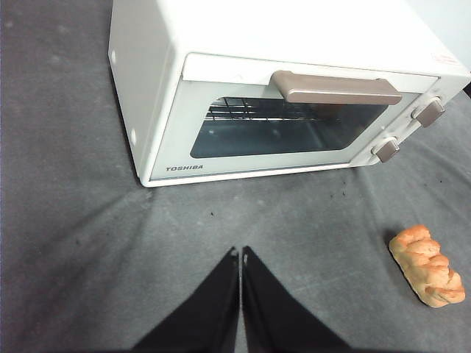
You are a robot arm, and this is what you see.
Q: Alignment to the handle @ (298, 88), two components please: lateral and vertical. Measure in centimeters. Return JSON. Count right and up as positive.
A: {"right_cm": 4.3, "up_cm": 4.4}
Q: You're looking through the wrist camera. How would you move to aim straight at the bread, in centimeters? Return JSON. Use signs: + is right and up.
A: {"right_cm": 23.5, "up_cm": -19.3}
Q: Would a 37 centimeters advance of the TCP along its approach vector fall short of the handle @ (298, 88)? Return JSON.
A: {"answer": false}
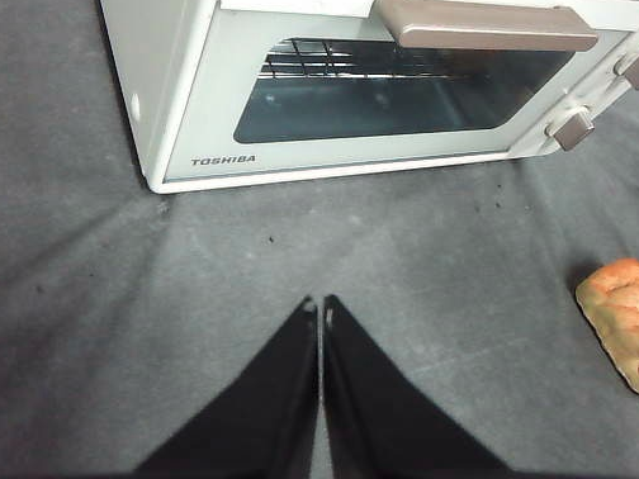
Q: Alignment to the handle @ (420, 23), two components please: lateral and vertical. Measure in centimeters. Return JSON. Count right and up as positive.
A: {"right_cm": 4.3, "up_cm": 4.4}
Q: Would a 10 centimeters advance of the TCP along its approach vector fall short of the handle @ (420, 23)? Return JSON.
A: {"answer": true}
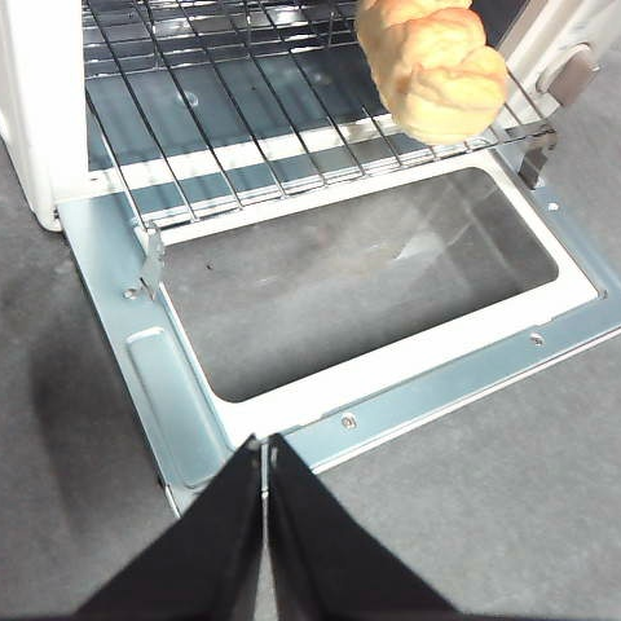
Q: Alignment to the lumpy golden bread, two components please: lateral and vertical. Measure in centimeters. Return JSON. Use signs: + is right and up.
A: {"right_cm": 8.0, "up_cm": 7.7}
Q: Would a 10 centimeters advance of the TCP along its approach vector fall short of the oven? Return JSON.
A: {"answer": true}
